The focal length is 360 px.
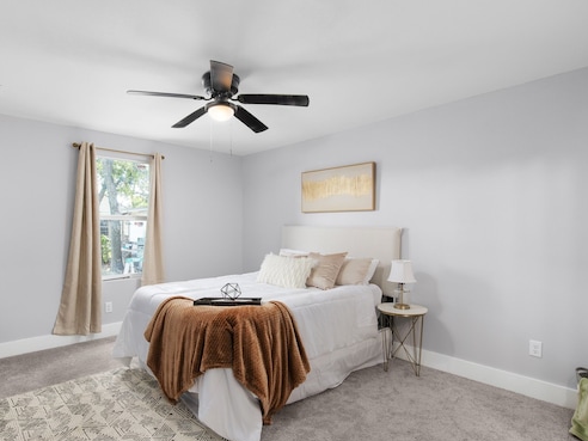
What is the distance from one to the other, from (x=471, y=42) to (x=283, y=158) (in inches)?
114

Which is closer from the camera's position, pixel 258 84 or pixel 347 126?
pixel 258 84

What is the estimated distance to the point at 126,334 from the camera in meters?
3.06

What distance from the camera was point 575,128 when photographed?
286cm

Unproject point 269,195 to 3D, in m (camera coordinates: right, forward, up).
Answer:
(-0.37, 5.22, 0.36)

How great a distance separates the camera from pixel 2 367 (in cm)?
314

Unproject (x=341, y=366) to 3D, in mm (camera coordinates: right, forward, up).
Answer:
(398, 3084, -1255)

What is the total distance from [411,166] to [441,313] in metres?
1.46

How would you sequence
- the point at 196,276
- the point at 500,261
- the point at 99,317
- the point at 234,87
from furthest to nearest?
the point at 196,276, the point at 99,317, the point at 500,261, the point at 234,87

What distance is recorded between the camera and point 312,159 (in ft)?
15.2

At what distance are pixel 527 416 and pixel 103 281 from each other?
428 cm

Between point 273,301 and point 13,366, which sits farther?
point 13,366

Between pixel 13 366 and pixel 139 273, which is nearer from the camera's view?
pixel 13 366

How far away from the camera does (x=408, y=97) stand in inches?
131

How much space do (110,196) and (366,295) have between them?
3253 millimetres

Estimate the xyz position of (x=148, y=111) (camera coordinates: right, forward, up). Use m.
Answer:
(-1.44, 3.49, 1.07)

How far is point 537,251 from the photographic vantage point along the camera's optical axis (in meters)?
2.99

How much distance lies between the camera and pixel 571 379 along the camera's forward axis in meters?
2.80

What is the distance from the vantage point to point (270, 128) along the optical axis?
4.15m

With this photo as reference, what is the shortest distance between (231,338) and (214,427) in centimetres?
54

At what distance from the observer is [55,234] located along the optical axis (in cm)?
380

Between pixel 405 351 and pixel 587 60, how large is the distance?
2.77 metres

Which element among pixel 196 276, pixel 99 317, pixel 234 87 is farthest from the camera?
pixel 196 276
